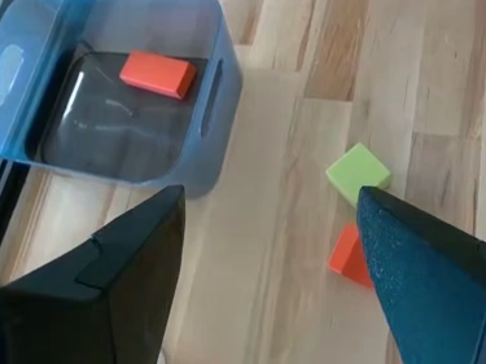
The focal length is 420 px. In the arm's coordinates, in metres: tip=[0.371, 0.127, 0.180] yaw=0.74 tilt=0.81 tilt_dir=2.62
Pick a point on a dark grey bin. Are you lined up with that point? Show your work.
Dark grey bin: pixel (101, 92)
Going straight down, the gripper lands at: (341, 271)
Offset right in the image ≈ -0.204 m
Offset up in the image ≈ 0.166 m
Image right, in the arm's axes = (cos(yaw), sin(yaw)) = (cos(0.74), sin(0.74)) = (0.738, 0.674)
Image up, in the arm's axes = (-sin(yaw), cos(yaw)) = (-0.674, 0.738)
Move = offset right · image right + offset up · image up = -0.204 · (0.738, 0.674) + 0.166 · (-0.674, 0.738) = (-0.262, -0.015) m
Goal = tip + move = (0.371, 0.127) + (-0.262, -0.015) = (0.109, 0.112) m
Length of the move = √((-0.262)² + (-0.015)²) = 0.262 m
Lined up (within 0.02 m)? 0.262 ≥ 0.02, so no
